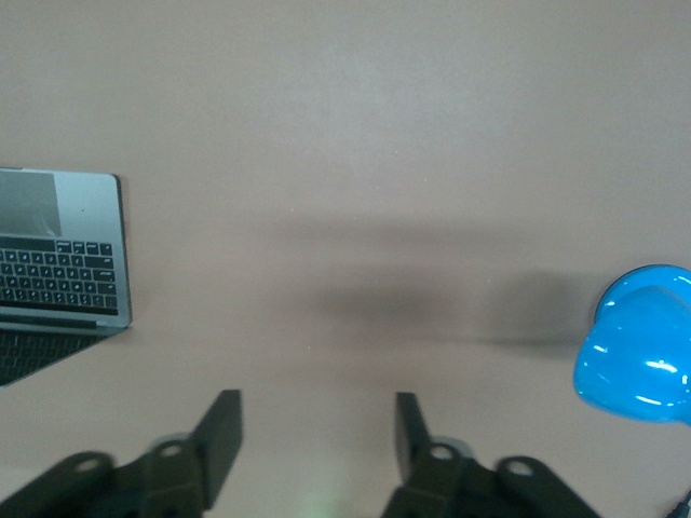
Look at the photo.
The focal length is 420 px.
Estimate the distance that separates the spot at pixel 205,133 and the spot at pixel 310,444.
(A) 80 cm
(B) 46 cm
(C) 26 cm
(B)
Checking: how far is the spot at pixel 472,337 from my camera right now?
(A) 27 cm
(B) 56 cm
(C) 114 cm
(B)
What distance separates the spot at pixel 205,133 from the camera?
(A) 164 cm
(B) 92 cm
(C) 51 cm
(D) 292 cm
(C)
Estimate depth: the spot at pixel 199,325.
(A) 33 cm
(B) 180 cm
(C) 102 cm
(D) 58 cm
(D)
What's the z-distance of the spot at pixel 310,444 from the camera?
(A) 129 cm
(B) 269 cm
(C) 29 cm
(D) 61 cm
(D)
How far off is the spot at pixel 199,325 from the spot at pixel 265,222?
(A) 40 cm
(B) 18 cm
(C) 60 cm
(D) 27 cm
(B)
Of the spot at pixel 285,50 and the spot at pixel 543,452, which is a longer way from the camera?
(A) the spot at pixel 285,50
(B) the spot at pixel 543,452
(B)
